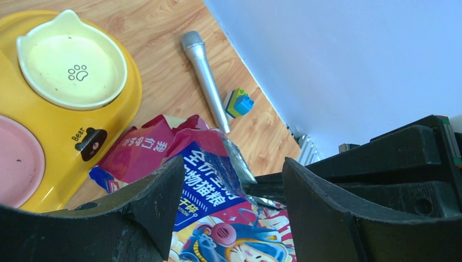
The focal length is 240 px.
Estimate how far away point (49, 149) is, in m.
0.301
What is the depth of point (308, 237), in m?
0.097
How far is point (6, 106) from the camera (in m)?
0.281
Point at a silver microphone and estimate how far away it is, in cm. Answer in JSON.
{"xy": [191, 40], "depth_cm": 49.3}
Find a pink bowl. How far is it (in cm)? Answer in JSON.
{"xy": [21, 151], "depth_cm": 29.7}
